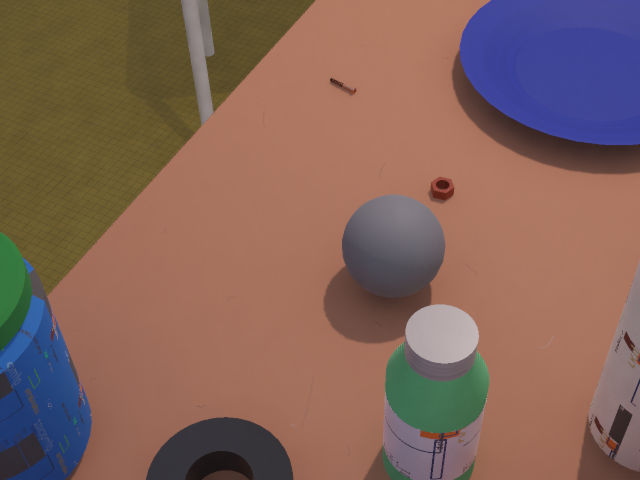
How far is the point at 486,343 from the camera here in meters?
0.505

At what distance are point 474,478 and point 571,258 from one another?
0.156 metres

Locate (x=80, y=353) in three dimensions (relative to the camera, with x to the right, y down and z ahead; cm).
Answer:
(-13.0, 6.2, 50.8)

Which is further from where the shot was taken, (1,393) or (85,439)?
(85,439)

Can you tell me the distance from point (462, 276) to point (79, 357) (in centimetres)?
21.8

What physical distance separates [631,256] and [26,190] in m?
1.596

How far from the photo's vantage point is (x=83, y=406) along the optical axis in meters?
0.457

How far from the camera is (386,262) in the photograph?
0.489m

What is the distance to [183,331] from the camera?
51.6cm

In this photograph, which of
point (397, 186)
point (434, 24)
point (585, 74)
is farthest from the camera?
point (434, 24)

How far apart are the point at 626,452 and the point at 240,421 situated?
0.602ft

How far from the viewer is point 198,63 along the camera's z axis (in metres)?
1.761

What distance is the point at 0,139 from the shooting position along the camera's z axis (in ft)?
6.681

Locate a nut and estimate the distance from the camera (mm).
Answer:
(442,184), 582 mm

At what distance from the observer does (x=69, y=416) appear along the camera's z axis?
43.7 centimetres

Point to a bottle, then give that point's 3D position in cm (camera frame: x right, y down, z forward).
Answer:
(434, 397), at (4.8, 6.5, 38.9)

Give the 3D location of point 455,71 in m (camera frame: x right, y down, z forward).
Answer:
(0.096, -0.119, 0.662)

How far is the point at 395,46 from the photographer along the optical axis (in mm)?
684

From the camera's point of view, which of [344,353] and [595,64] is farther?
[595,64]
